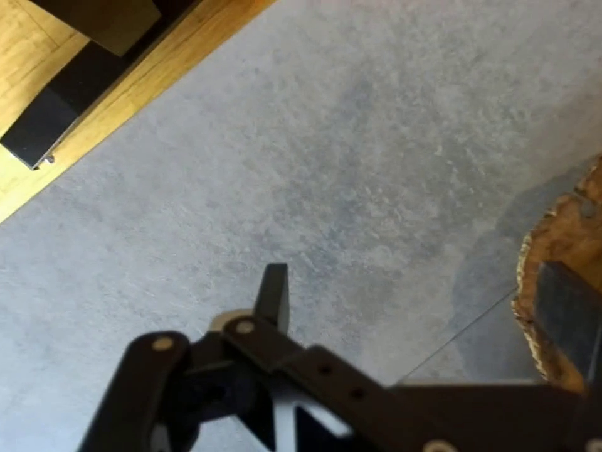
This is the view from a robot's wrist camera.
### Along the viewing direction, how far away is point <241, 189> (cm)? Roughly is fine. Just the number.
26

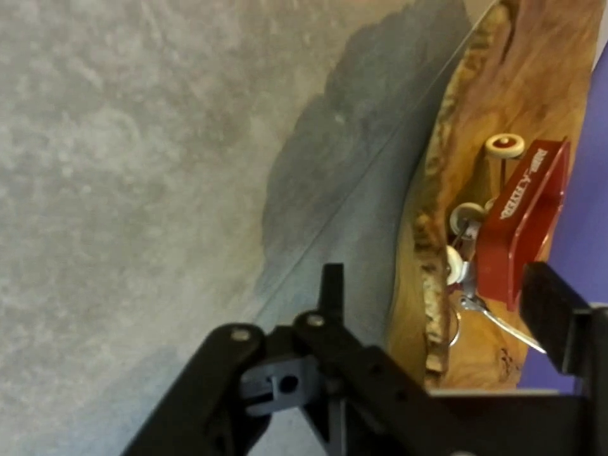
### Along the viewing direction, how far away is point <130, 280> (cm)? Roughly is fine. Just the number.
12

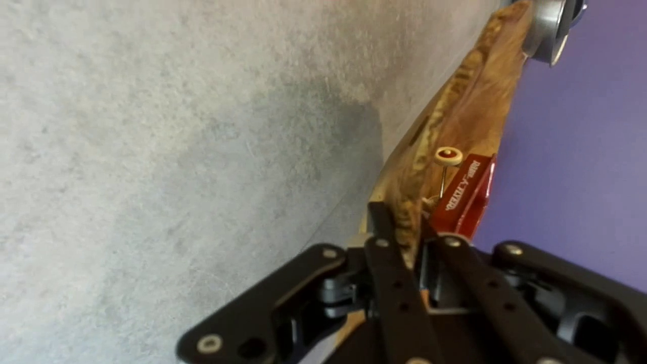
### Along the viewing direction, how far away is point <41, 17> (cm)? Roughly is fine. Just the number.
11

